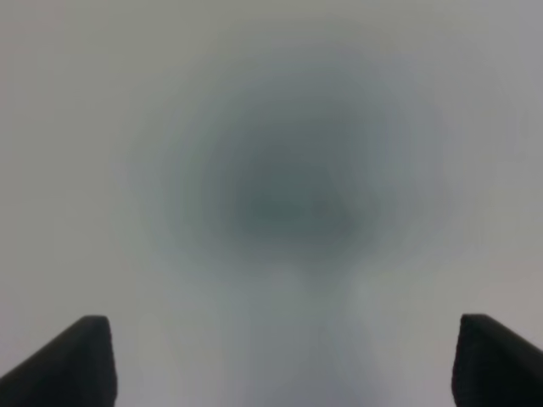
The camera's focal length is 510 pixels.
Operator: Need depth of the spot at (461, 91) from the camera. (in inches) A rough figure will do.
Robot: Around 14 in.
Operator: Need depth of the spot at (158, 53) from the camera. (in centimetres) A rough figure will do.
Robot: About 39 cm from the camera.
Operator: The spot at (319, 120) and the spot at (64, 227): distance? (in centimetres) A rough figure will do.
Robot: Approximately 21 cm.
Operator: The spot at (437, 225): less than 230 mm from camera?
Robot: No.
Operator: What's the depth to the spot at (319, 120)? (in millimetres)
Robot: The spot at (319, 120) sits about 378 mm away.
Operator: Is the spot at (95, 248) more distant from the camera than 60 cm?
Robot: No.
